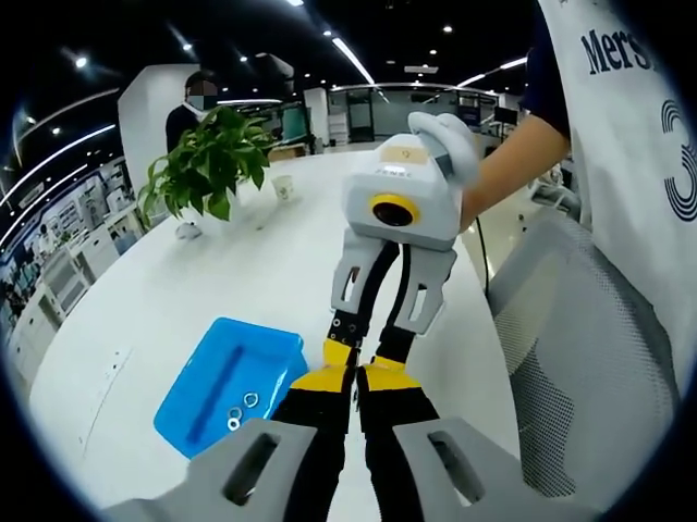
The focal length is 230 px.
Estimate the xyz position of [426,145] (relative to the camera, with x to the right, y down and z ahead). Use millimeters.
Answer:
(43, -70, 119)

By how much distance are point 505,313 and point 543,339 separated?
0.291ft

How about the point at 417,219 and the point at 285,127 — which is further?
the point at 285,127

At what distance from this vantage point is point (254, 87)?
3858 mm

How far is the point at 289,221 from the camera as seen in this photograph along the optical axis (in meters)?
0.586

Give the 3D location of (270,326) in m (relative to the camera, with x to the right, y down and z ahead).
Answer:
(-0.116, 0.090, 0.300)

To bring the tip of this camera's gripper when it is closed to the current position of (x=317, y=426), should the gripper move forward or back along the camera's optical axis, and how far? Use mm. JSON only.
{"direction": "back", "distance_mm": 56}

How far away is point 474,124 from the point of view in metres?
4.425

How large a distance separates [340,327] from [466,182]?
12.9 cm

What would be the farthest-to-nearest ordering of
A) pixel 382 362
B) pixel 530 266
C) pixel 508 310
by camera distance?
pixel 508 310, pixel 530 266, pixel 382 362

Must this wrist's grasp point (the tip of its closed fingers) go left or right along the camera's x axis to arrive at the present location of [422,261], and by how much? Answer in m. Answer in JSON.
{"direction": "right", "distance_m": 0.045}

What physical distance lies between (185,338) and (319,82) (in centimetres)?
668.0

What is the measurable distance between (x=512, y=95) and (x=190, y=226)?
282.89 inches

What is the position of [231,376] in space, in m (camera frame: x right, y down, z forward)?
(-0.150, 0.141, 0.229)

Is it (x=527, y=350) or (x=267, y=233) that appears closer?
(x=527, y=350)

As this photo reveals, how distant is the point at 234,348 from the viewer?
0.848 ft

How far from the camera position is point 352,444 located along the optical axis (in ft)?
0.549

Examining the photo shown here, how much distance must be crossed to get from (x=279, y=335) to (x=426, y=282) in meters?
0.160

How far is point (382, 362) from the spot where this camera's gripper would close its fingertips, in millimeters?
33

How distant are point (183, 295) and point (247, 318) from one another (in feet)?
0.623

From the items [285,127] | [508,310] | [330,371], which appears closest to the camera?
[330,371]

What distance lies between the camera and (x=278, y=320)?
1.017ft

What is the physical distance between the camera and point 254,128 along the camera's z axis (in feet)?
1.560

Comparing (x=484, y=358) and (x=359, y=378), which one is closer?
(x=359, y=378)

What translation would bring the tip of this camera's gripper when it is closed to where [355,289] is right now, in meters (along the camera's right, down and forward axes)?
(-0.002, -0.039, 0.050)

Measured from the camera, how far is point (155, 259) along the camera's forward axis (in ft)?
1.675

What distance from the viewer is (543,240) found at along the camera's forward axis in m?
0.223
